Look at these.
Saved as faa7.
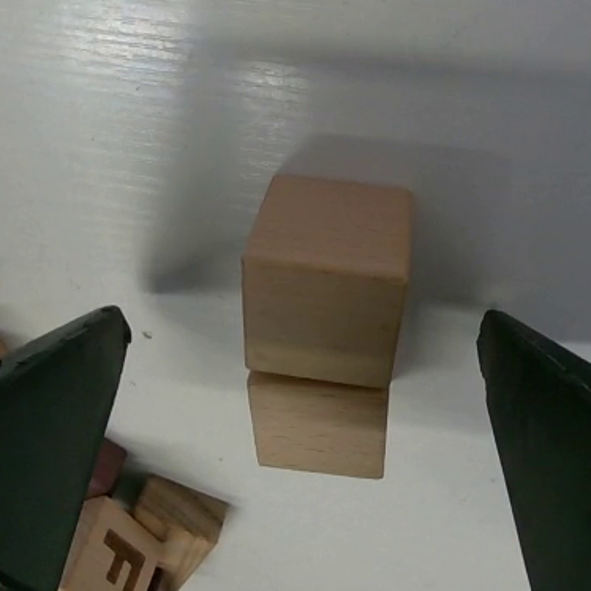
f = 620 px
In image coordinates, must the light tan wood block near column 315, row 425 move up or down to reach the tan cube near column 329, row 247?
Up
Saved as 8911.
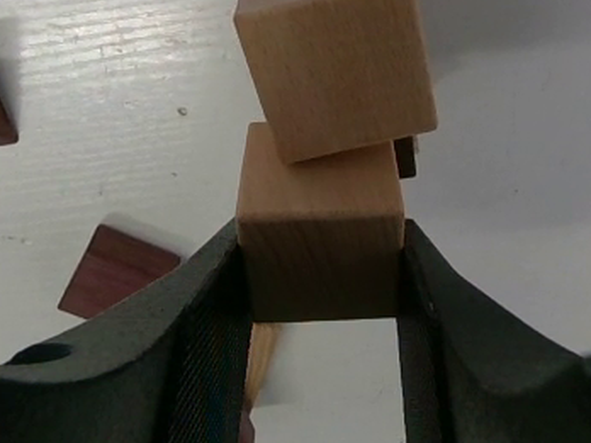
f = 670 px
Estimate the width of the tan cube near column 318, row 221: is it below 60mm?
Yes
